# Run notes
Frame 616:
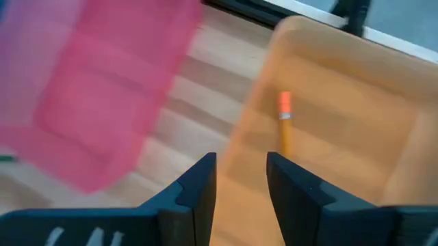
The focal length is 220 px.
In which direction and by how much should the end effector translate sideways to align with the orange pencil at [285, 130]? 6.0 centimeters right
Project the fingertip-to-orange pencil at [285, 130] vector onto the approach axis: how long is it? 14.0 centimeters
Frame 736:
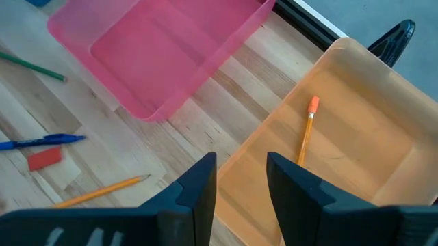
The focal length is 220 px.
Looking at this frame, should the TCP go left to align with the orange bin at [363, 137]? No
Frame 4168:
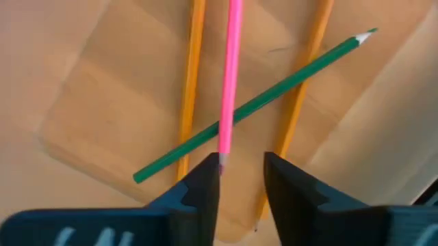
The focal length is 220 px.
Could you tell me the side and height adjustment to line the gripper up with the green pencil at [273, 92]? 2.2 centimeters right, 2.4 centimeters up
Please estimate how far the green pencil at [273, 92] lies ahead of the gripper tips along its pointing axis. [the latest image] 4.7 centimeters
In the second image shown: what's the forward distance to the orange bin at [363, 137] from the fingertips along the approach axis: 18.3 centimeters
